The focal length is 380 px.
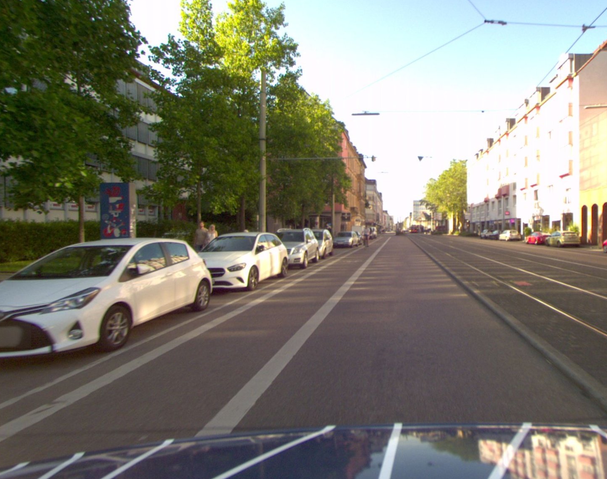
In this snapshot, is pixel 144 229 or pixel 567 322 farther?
pixel 144 229

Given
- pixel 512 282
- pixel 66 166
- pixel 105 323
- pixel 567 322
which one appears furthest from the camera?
pixel 512 282

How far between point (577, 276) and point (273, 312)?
540 inches

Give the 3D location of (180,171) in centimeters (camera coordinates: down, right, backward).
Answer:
(-343, -579, -2143)

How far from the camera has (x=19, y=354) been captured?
529 cm

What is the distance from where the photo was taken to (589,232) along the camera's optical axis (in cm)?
2824

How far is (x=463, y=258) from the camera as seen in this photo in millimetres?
26820

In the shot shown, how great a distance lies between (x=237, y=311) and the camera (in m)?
8.99

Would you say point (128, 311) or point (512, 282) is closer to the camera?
point (128, 311)

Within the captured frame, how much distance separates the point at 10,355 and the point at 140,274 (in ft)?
6.33

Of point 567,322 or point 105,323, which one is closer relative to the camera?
point 105,323

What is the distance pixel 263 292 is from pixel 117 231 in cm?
611

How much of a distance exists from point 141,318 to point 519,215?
169 feet

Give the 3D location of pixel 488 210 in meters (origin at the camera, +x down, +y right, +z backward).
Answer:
(-5.29, 33.94, -63.85)

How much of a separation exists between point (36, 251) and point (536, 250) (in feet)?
121

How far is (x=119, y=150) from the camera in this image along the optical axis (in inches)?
682

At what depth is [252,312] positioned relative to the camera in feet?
28.7

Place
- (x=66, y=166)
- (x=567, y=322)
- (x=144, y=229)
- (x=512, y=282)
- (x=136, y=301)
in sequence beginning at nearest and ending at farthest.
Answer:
1. (x=136, y=301)
2. (x=567, y=322)
3. (x=66, y=166)
4. (x=512, y=282)
5. (x=144, y=229)

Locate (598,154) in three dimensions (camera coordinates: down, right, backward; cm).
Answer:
(-771, 2662, -2904)

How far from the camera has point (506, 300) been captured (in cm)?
997

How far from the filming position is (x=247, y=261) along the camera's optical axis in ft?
35.5

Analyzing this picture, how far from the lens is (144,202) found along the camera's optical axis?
1931 cm

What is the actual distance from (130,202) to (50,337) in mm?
9919
